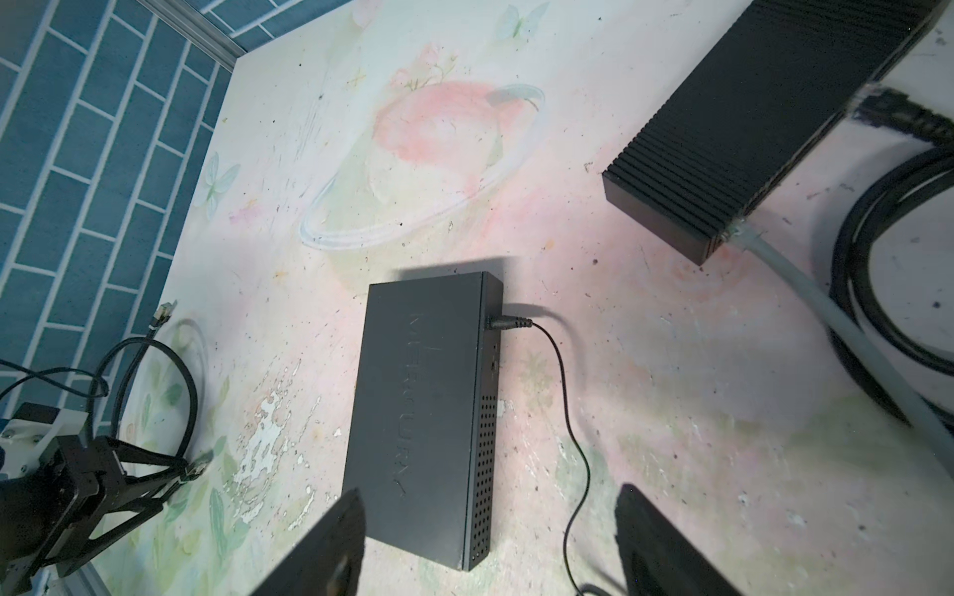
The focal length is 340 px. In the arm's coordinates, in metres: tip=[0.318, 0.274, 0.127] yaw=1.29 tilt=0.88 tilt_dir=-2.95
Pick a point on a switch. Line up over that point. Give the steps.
Switch: pixel (423, 412)
Where the gripper would land: (578, 461)
Offset right in the image ≈ -0.089 m
Offset up in the image ≈ 0.024 m
Image right, in the arm's axes = (cos(yaw), sin(yaw)) = (cos(1.29), sin(1.29)) = (0.277, 0.961)
Image up, in the arm's axes = (-sin(yaw), cos(yaw)) = (-0.961, 0.277)
Move = offset right · image right + offset up · image up = -0.089 · (0.277, 0.961) + 0.024 · (-0.961, 0.277) = (-0.048, -0.079) m
New position = tip + move = (0.318, 0.274) + (-0.048, -0.079) = (0.270, 0.195) m
Distance to move = √((-0.048)² + (-0.079)²) = 0.092 m
Lined up to begin with (within 0.02 m)? 0.092 ≥ 0.02, so no
